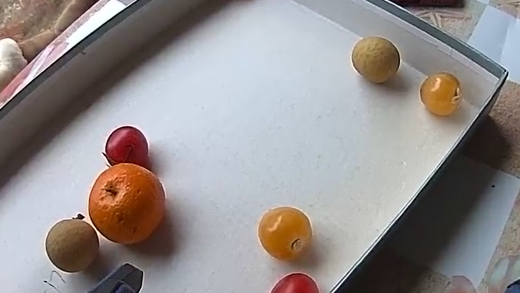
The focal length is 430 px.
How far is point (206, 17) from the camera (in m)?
0.280
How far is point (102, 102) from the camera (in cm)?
24.4
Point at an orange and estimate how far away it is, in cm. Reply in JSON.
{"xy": [126, 202], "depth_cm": 17.5}
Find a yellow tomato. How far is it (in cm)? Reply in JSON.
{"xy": [284, 233], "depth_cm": 17.9}
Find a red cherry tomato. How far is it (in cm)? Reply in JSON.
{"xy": [127, 147], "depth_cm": 20.2}
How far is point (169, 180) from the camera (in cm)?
21.4
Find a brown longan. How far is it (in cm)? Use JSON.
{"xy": [72, 243], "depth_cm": 17.3}
